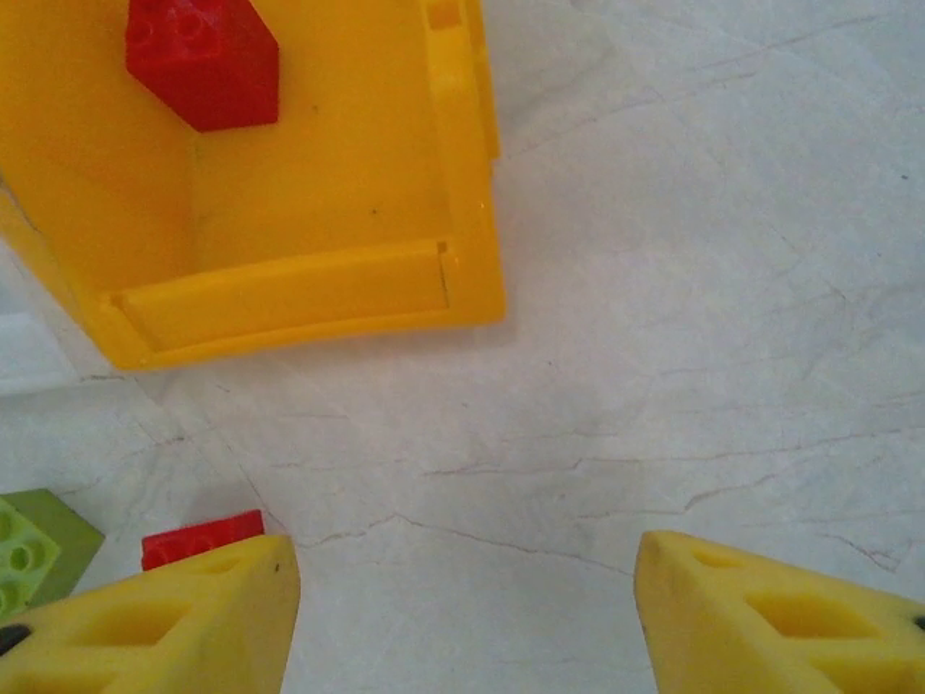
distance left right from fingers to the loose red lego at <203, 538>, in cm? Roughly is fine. Left 8 cm.
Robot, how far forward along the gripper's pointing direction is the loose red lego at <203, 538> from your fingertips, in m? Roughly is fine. 0.06 m.
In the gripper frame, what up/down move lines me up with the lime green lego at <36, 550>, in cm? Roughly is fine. Down 7 cm.
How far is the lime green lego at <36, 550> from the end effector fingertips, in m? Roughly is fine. 0.16 m.
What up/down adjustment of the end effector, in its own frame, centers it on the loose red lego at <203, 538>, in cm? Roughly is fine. Down 6 cm.
